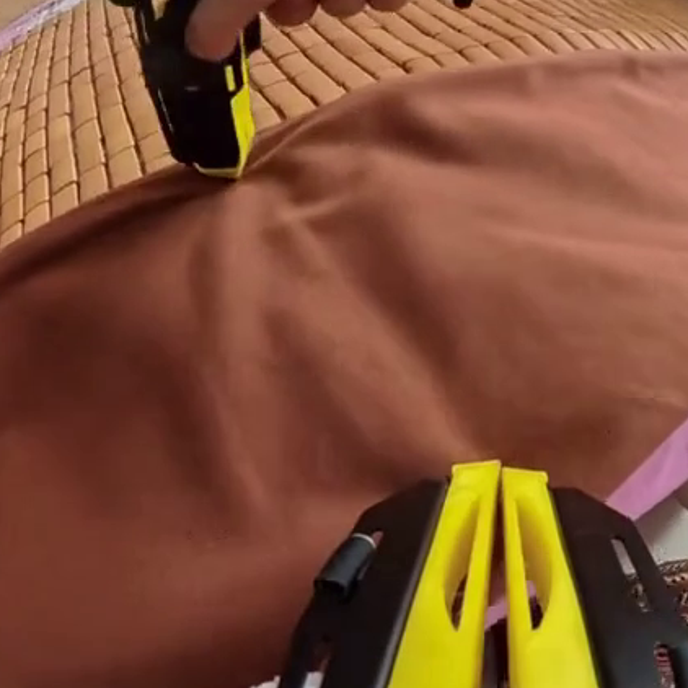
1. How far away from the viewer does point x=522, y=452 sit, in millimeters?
187 mm
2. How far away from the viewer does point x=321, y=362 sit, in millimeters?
218 mm
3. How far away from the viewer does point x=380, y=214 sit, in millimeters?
253 mm
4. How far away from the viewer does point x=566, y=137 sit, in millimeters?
269 mm
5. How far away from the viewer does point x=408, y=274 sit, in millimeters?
231 mm
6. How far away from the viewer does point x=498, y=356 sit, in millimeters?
205 mm
